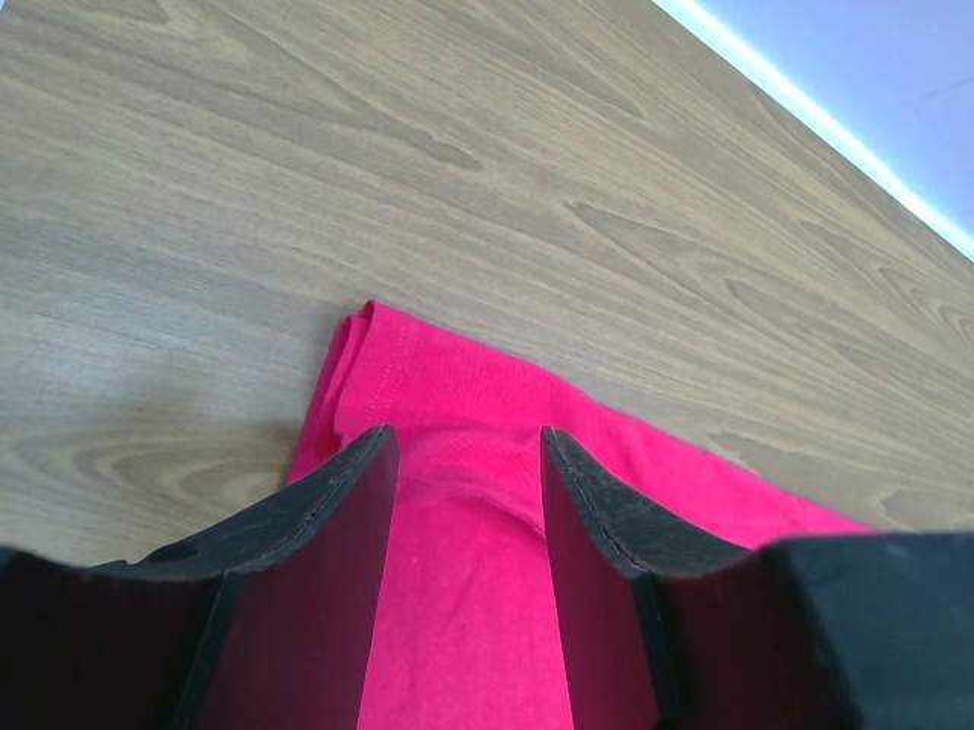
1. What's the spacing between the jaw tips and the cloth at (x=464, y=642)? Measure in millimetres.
approx 150 mm
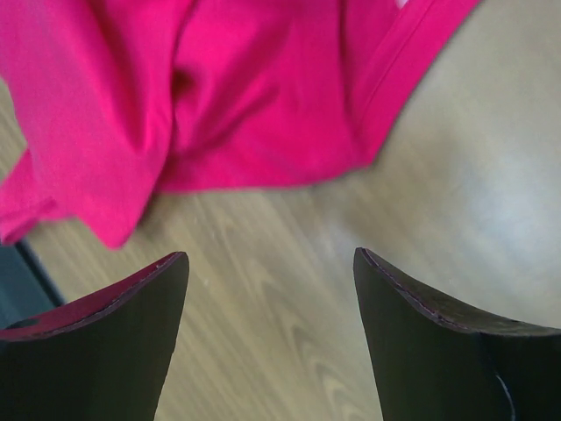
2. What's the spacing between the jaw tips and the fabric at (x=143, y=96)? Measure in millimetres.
approx 123 mm
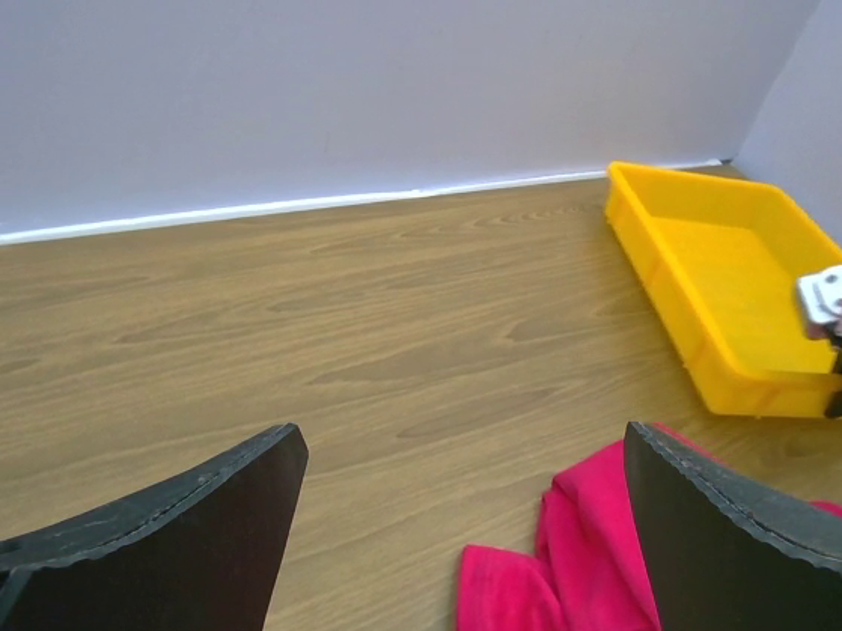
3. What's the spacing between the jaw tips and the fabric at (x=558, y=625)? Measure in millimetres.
approx 245 mm
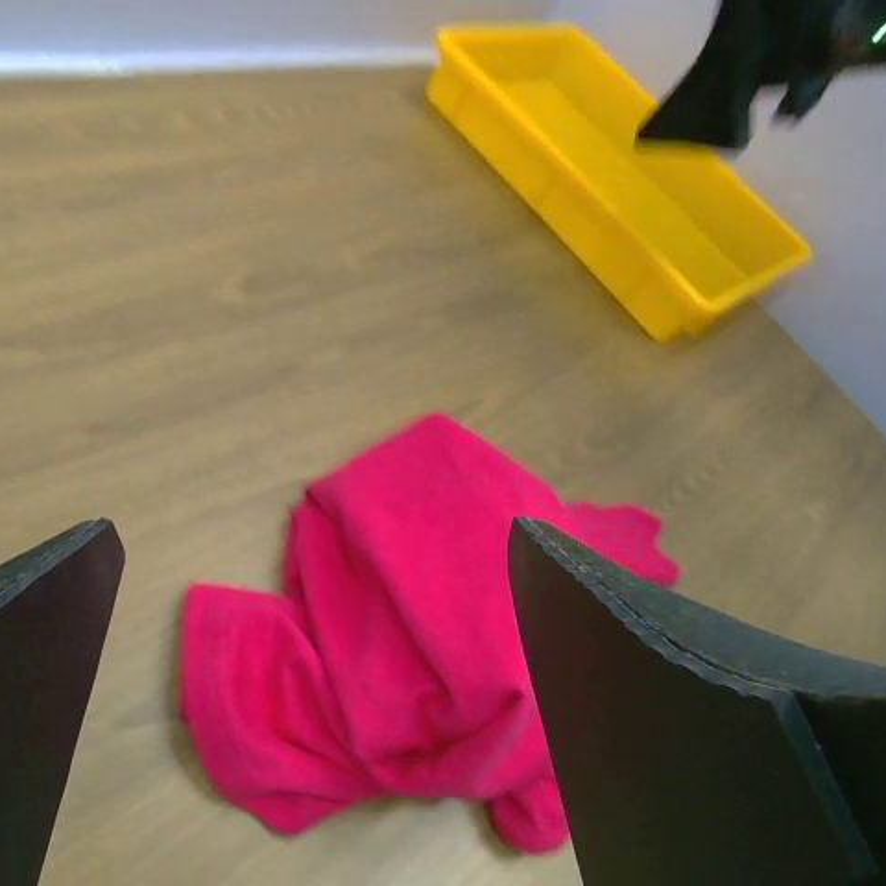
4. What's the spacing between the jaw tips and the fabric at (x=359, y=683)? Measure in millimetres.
approx 184 mm
